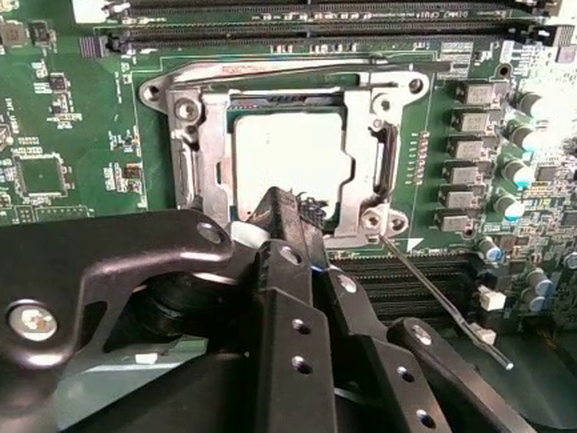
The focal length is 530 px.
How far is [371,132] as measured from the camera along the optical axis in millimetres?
201

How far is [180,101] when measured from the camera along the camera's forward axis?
182mm

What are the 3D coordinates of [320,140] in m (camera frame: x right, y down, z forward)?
(0.011, -0.027, 0.194)

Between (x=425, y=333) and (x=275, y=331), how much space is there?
0.045 metres

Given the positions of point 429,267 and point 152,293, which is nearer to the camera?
point 152,293

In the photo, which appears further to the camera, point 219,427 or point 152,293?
point 152,293

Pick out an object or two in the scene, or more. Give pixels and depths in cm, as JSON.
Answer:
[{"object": "chip", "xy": [281, 156], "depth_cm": 19.5}]

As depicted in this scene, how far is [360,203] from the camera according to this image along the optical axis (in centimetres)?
21.0

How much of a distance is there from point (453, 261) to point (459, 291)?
15mm

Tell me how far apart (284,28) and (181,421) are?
143 mm

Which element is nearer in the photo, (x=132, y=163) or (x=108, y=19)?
(x=108, y=19)

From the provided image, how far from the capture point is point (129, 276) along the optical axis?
92 millimetres

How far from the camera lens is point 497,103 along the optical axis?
0.665 ft

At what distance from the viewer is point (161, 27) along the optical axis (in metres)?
0.174

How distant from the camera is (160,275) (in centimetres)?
10.1

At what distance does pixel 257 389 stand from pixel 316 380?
0.41 inches

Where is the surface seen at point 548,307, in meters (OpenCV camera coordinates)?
(0.121, 0.043, 0.252)

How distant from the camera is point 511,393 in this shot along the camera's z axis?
22.6 cm
